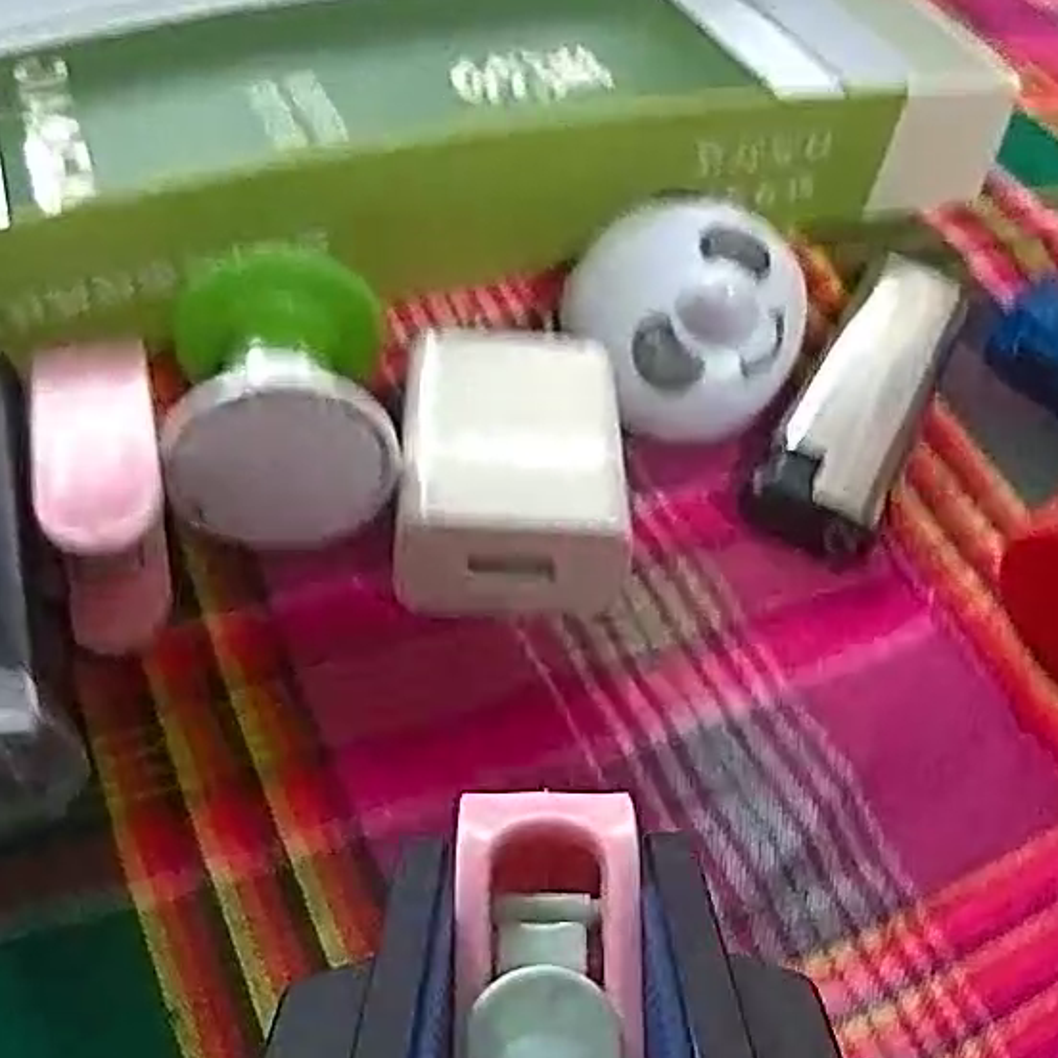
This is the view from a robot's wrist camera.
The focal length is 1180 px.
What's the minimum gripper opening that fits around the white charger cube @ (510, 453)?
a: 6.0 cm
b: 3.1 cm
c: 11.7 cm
b

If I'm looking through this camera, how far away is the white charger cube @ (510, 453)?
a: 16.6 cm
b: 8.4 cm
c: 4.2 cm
a

